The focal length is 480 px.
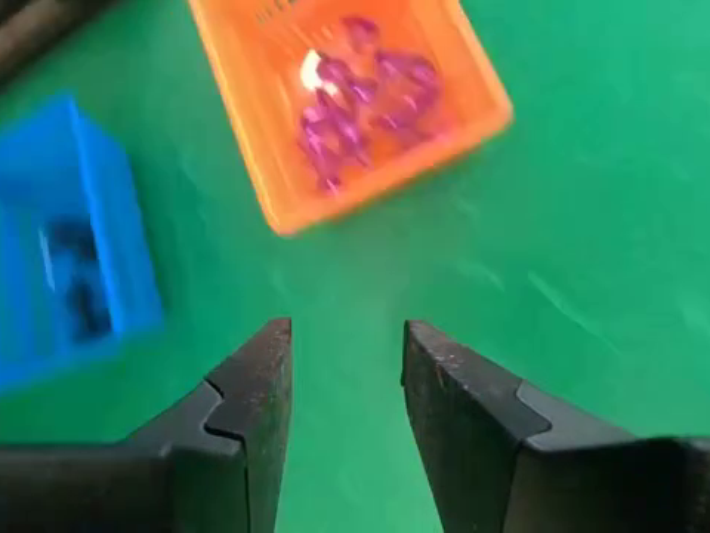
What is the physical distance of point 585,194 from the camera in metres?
0.243

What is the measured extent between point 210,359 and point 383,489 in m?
0.125

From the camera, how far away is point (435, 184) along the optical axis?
0.264 meters

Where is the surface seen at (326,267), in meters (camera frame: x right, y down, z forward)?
(-0.017, 0.000, 0.277)

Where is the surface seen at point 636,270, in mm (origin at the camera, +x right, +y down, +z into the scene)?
(129, 2, 233)

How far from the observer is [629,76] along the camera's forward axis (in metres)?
0.243

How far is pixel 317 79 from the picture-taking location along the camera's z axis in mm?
285

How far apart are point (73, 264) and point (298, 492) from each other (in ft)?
0.714

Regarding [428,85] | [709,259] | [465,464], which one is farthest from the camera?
[428,85]

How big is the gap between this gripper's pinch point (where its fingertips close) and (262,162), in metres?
0.149

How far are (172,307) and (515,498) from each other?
278mm

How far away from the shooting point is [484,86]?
205 mm

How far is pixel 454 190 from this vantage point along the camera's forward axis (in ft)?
0.856

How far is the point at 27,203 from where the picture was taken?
1.072ft

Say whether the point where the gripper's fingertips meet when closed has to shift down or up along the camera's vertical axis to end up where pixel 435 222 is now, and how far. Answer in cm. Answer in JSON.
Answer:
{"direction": "up", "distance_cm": 4.1}

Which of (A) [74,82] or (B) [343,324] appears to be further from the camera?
(A) [74,82]

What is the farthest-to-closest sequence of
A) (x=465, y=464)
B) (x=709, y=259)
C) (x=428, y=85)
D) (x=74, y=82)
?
1. (x=74, y=82)
2. (x=428, y=85)
3. (x=709, y=259)
4. (x=465, y=464)

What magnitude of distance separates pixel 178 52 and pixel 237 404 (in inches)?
12.78

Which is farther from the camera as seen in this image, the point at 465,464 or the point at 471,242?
the point at 471,242

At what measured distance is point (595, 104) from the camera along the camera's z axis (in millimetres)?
246

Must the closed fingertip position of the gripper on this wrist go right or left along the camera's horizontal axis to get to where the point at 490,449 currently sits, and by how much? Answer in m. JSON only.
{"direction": "right", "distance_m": 0.018}

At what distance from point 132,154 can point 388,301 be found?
0.208 metres

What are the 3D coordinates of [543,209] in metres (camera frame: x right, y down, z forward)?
(0.093, -0.028, 0.248)

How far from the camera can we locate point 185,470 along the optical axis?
0.123 feet

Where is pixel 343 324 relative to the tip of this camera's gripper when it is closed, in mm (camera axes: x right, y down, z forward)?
(-7, 14, 160)

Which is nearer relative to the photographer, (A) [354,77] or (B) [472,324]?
(B) [472,324]

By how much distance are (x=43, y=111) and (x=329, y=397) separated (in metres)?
0.239
